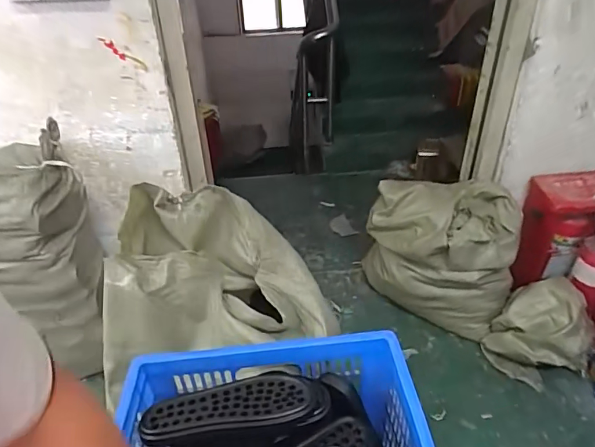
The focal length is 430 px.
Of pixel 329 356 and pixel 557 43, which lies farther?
pixel 557 43

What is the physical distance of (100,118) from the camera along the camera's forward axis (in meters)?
1.51

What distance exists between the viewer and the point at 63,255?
136.7 centimetres

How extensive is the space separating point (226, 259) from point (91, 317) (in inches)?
31.24

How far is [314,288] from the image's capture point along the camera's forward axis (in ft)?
2.97

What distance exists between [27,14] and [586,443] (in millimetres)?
2195

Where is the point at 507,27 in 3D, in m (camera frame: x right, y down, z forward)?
(0.671, -0.624, 1.382)

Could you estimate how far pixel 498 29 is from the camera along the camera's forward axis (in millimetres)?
1448

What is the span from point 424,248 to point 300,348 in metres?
0.88

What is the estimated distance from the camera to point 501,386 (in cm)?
156.0

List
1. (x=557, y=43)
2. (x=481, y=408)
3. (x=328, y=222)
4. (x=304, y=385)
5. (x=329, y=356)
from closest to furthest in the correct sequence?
(x=304, y=385) → (x=329, y=356) → (x=557, y=43) → (x=481, y=408) → (x=328, y=222)

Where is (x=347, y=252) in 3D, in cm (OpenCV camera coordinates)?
(25.8, 14.8, 222.9)

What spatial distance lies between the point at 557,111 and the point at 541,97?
9.6 cm

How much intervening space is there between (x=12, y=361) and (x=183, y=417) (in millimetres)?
468

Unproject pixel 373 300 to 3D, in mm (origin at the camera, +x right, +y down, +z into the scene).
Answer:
(341, 344, 1940)

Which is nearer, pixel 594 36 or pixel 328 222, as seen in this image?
pixel 594 36

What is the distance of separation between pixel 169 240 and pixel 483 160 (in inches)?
49.54

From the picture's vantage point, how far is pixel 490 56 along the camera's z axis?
1522 mm

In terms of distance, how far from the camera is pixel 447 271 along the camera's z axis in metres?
1.52

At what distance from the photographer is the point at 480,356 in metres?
1.66

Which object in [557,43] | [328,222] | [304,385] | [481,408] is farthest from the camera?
[328,222]

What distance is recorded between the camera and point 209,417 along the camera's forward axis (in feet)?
2.23

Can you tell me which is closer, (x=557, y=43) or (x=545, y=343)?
(x=557, y=43)
